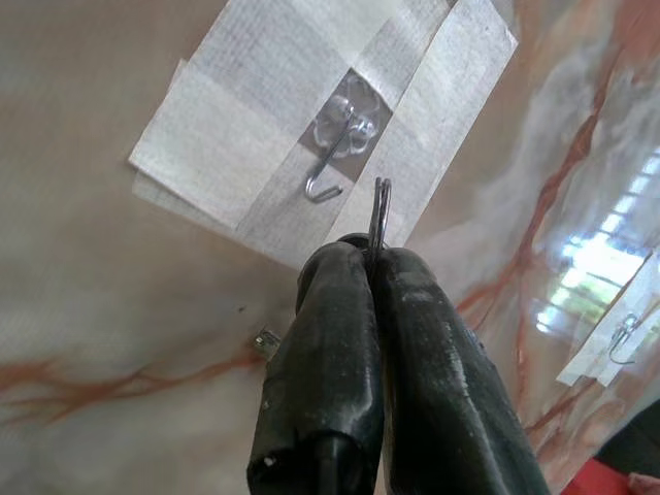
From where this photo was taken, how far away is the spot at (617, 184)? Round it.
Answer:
21 cm
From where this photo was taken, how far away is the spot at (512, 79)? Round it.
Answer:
14 cm
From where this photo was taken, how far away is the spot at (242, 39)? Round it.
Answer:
9 cm
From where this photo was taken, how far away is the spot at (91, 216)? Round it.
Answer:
9 cm
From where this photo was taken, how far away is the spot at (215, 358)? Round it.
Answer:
13 cm
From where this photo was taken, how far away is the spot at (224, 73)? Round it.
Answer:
9 cm
